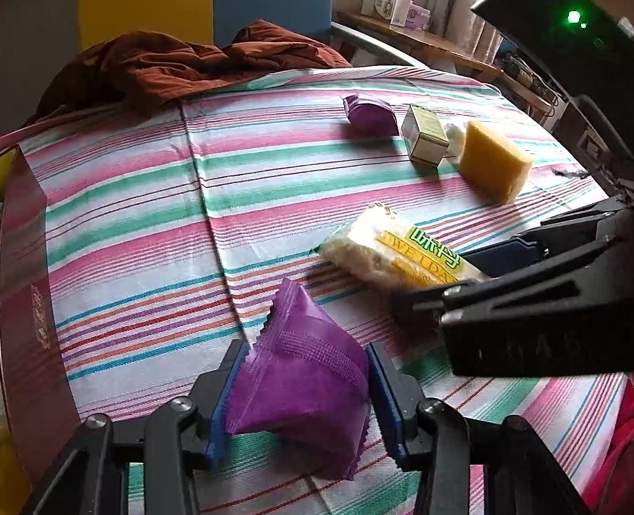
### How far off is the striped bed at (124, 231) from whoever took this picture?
Around 15.1 cm

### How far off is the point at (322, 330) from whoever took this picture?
Around 9.8 cm

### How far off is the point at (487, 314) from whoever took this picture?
Around 6.5 cm

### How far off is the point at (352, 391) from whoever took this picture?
Around 9.2 cm

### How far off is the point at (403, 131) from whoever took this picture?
Around 27.8 cm

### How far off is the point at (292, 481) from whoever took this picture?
Around 9.2 cm

